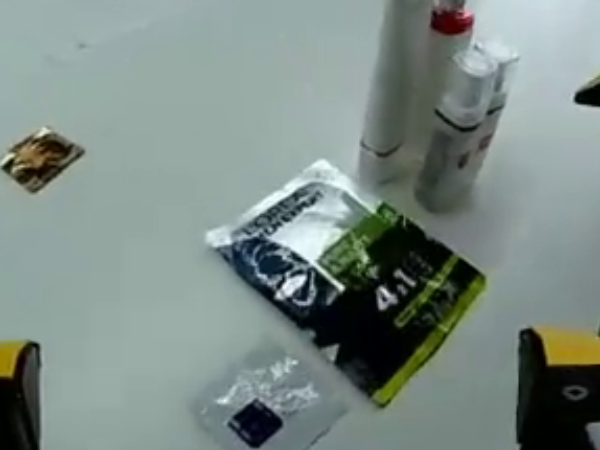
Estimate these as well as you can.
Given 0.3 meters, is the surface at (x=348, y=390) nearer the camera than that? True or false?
True
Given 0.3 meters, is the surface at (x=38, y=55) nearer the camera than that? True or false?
False
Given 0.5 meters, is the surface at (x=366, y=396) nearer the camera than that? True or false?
True
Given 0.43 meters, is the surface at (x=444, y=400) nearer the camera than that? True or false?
True
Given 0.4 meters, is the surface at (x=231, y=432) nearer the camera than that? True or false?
True
